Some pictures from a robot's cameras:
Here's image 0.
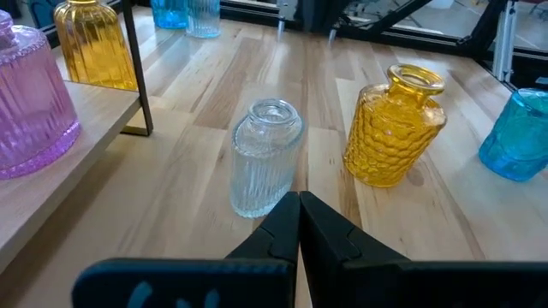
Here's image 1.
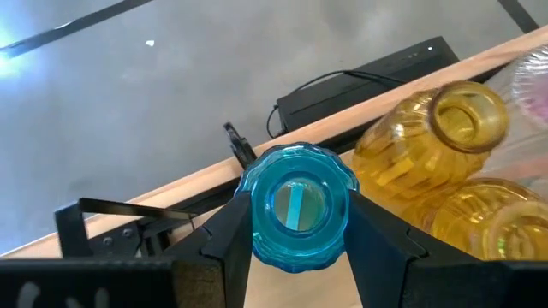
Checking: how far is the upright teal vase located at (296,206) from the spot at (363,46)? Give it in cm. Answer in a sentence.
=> They're about 134.5 cm apart.
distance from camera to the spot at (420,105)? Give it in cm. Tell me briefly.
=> 14.1 cm from the camera.
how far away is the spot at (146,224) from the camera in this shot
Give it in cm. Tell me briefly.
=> Roughly 26.3 cm from the viewpoint.
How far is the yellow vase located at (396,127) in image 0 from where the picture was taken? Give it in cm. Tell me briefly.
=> 21.5 cm, roughly.
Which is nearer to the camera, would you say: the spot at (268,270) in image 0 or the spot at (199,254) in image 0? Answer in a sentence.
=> Pretty sure it's the spot at (268,270) in image 0.
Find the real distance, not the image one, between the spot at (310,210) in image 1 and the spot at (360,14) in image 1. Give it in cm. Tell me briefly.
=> Looks like 146.3 cm.
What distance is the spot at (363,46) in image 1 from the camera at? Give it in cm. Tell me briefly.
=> Somewhere near 127.4 cm.
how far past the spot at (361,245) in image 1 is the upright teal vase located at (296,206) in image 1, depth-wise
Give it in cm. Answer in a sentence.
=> It's 2.1 cm farther away.
